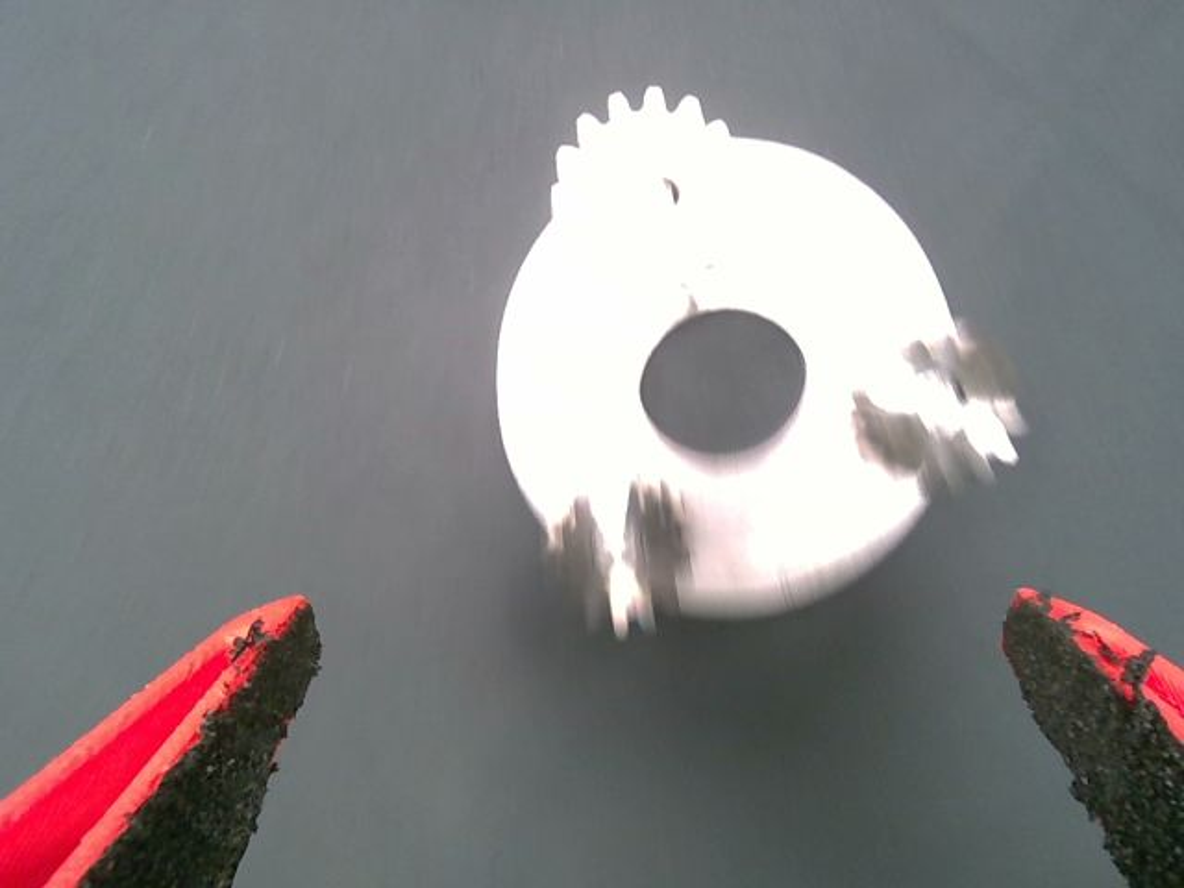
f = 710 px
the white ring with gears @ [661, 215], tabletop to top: 0.021 m
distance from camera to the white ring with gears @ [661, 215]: 0.206 m
